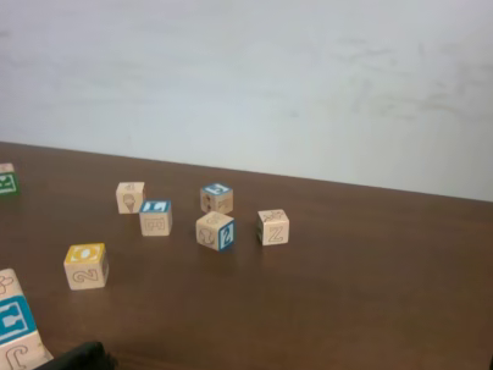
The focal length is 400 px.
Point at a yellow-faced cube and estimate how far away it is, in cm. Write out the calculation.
Position in the image: (84, 265)
Endpoints: (84, 245), (88, 288)
Apparent size = √((88 - 84)² + (288 - 245)²) = 43 px
Real size ≈ 4.1 cm
Distance = focal length · real size / apparent size = 400 · 4.1 / 43 = 38.1 cm
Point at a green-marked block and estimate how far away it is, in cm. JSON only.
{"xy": [3, 181], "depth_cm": 50.4}
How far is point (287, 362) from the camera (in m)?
0.310
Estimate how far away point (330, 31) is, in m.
0.526
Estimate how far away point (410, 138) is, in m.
0.582
